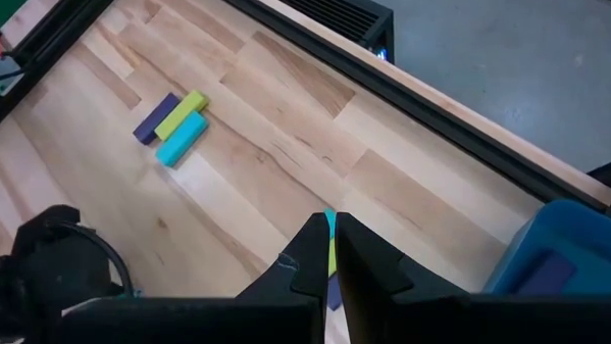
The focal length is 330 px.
Tell me how far into the scene the blue tray at column 578, row 237 sits, measured from the camera.
=> 270 millimeters
How far is the spot at pixel column 460, row 71 from me, looking through this camera?
=> 1237 millimeters
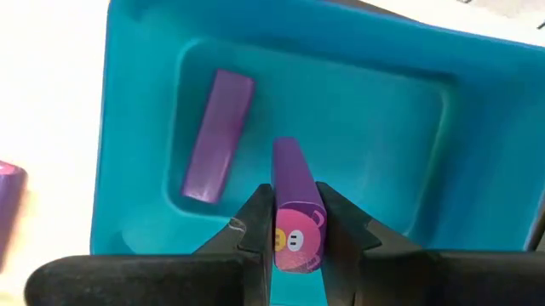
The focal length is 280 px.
Tell me how far into the scene the dark purple block at column 293, row 191 sits, measured from the camera.
=> 87 millimeters
How far is the spot at pixel column 28, row 46 from me, looking through this camera?
=> 158 millimeters
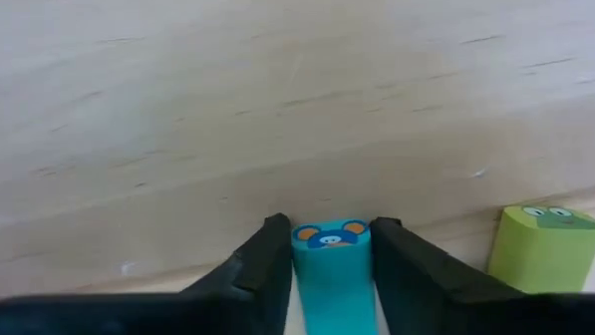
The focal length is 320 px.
Tell me how far into the scene the cyan block at column 331, row 272 sits, measured from the camera.
=> 91 millimeters
How far is the yellow-green block at column 546, row 249 from me, looking through this camera?
=> 94 millimeters
